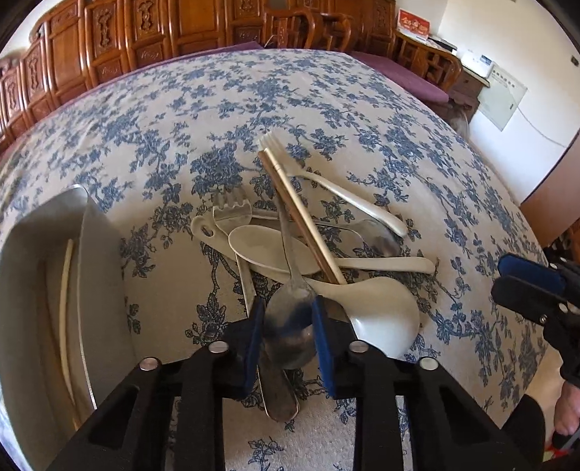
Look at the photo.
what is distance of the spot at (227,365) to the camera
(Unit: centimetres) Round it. 7
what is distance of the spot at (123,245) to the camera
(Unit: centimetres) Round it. 15
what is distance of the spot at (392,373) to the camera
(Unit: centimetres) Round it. 6
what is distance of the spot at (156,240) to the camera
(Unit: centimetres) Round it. 16
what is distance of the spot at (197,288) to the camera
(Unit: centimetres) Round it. 14
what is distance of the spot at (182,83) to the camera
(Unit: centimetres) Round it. 31
